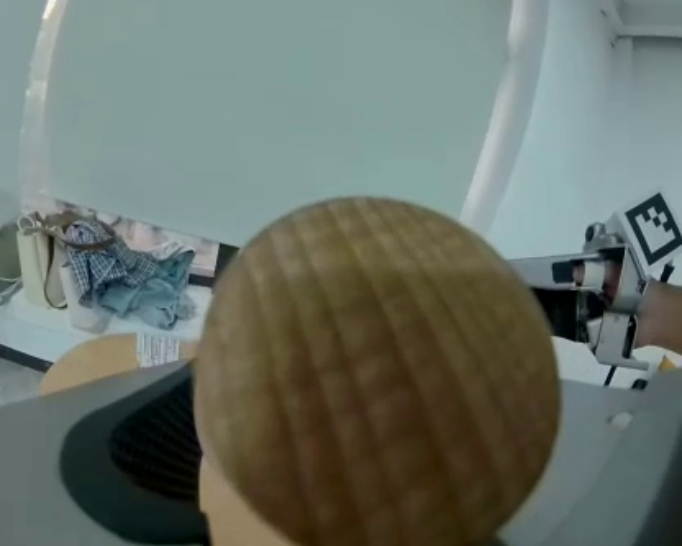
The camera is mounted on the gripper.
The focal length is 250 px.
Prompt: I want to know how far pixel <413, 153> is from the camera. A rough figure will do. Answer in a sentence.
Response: Along the camera's viewing axis, pixel <413, 153> is 87cm out.

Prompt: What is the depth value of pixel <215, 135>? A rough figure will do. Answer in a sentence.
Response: The depth of pixel <215, 135> is 64cm.

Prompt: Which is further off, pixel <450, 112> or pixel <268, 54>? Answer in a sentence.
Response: From the camera's viewpoint, the farther of pixel <450, 112> and pixel <268, 54> is pixel <450, 112>.

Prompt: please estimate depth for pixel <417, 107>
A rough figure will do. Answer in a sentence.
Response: The camera depth at pixel <417, 107> is 79cm.

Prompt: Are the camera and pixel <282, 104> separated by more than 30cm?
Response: Yes.

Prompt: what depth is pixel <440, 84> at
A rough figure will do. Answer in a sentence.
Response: The range from the camera to pixel <440, 84> is 77cm.

